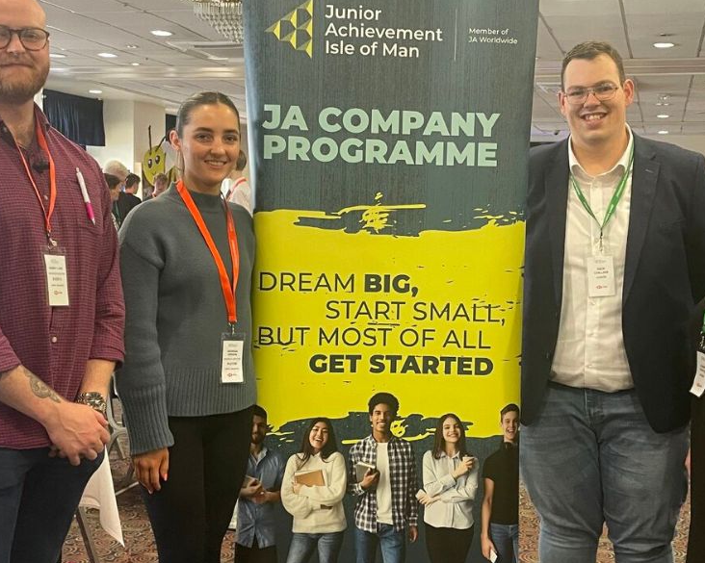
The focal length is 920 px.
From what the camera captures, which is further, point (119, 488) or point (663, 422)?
point (119, 488)

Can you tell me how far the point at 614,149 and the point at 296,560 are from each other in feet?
4.02

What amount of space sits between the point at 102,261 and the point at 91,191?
153 mm

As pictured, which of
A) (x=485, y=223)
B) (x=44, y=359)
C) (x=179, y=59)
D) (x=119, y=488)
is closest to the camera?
(x=44, y=359)

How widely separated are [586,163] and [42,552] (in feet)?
4.93

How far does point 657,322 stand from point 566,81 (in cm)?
61

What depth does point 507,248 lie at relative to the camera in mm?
2037

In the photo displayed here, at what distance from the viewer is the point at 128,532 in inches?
150

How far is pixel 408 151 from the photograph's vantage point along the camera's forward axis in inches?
79.9

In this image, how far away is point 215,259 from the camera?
1989 millimetres

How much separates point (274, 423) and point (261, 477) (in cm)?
13

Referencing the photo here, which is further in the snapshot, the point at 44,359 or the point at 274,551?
the point at 274,551

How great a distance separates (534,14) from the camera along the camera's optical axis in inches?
78.9

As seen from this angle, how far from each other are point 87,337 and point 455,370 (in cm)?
79

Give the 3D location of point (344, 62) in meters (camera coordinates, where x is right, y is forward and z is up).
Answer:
(-0.02, 2.02, 0.48)

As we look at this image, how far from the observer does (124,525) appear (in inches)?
154

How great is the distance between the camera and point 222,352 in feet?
6.45

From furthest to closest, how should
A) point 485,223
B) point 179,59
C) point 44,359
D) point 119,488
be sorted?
1. point 179,59
2. point 119,488
3. point 485,223
4. point 44,359

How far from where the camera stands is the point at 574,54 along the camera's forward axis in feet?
7.14

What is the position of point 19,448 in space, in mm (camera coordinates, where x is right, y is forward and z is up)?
(-606, 1686, -305)

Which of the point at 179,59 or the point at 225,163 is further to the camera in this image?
the point at 179,59

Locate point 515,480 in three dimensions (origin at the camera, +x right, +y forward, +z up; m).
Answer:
(0.37, 2.07, -0.45)

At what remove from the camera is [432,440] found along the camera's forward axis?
2.06 metres
